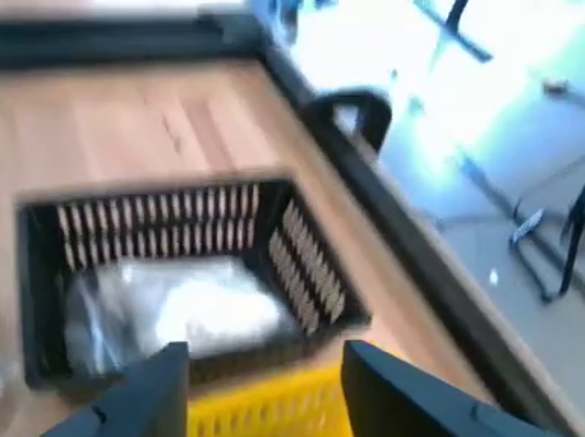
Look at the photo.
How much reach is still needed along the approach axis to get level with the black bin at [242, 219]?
Still 19.9cm.

